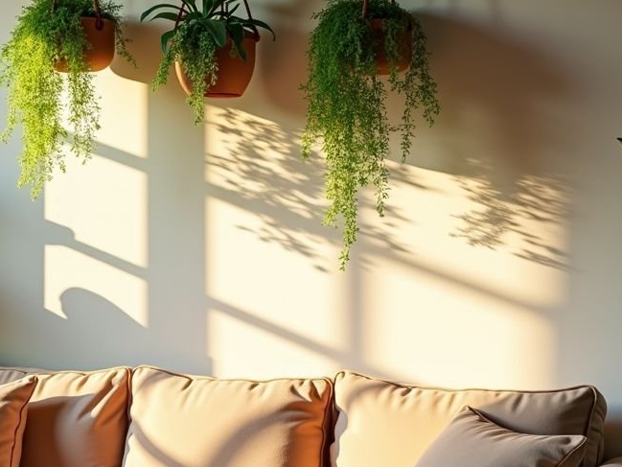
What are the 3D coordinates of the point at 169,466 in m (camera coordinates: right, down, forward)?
(-0.43, 0.71, 3.43)

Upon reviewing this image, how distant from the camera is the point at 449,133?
3.61 m

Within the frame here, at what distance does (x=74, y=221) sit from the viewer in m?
4.02

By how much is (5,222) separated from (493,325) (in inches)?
70.4

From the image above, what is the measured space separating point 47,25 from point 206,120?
622mm

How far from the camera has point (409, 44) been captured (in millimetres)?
3500

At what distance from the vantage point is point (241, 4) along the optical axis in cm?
381

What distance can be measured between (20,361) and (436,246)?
1583 mm

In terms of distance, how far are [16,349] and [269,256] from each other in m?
1.05

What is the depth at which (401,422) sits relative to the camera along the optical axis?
334 cm

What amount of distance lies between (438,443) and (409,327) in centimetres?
58

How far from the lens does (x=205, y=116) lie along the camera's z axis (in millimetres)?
3874

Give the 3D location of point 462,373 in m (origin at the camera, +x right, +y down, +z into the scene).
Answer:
(0.46, 0.43, 3.60)

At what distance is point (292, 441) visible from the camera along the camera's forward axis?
11.1 feet

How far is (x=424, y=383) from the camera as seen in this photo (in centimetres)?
364

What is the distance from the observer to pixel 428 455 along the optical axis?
10.2 ft

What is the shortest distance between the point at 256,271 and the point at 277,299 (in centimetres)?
12

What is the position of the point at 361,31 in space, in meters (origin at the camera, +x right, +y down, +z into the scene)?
(0.15, -0.61, 3.44)
